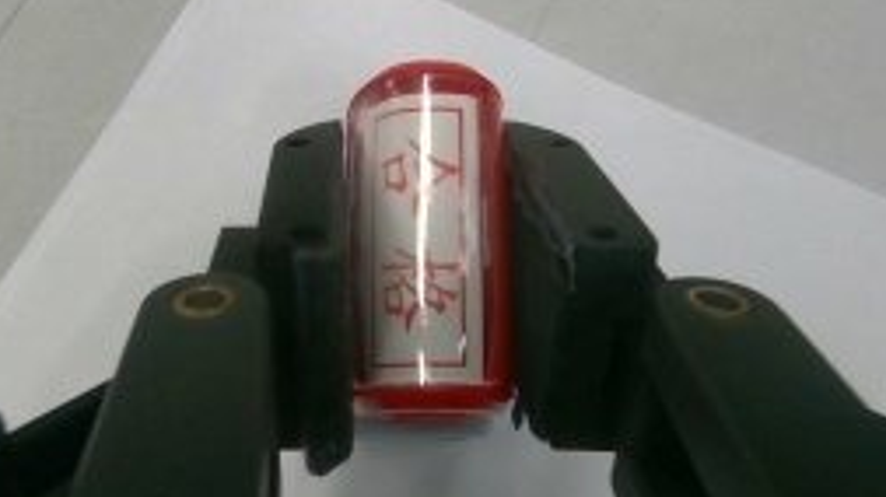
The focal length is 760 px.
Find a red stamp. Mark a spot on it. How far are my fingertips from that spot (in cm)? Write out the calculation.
Where the fingertips would meet: pixel (401, 229), depth: about 10.8 cm
Red stamp: pixel (425, 253), depth: about 10.2 cm
Forward = object depth - fingertip depth = 10.2 - 10.8 = -0.6 cm
Right of the fingertips: about 0.3 cm
Down from the fingertips: about 0.3 cm
Total distance = sqrt(forward^2 + right^2 + down^2) = sqrt((-0.6)^2 + 0.3^2 + 0.3^2) = 0.7 cm
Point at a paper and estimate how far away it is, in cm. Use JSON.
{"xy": [747, 246], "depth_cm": 13.3}
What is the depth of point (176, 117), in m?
0.140
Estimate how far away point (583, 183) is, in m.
0.096
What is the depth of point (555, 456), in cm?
12.5
